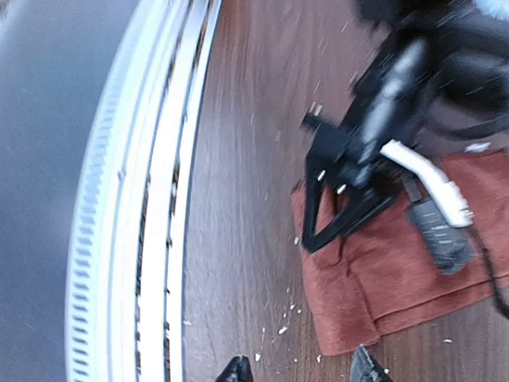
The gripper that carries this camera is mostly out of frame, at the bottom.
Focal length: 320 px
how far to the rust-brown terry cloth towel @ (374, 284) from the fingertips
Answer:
18 cm
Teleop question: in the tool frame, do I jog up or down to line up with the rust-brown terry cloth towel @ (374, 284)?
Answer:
down
